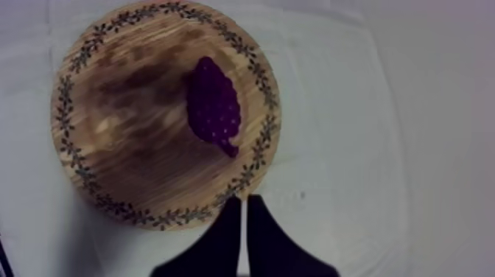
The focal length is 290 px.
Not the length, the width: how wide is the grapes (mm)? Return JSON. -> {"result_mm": 63}
